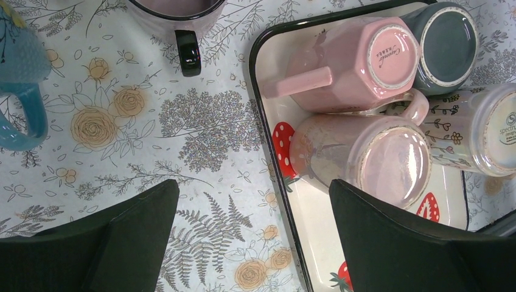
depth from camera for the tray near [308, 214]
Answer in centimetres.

32.2 centimetres

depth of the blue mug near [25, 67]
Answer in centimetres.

18.0 centimetres

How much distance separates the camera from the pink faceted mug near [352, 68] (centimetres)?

19.5 centimetres

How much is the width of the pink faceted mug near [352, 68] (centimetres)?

7.3 centimetres

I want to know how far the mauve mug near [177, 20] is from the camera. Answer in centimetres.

17.8 centimetres

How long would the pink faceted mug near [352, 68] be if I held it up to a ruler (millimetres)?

125 millimetres

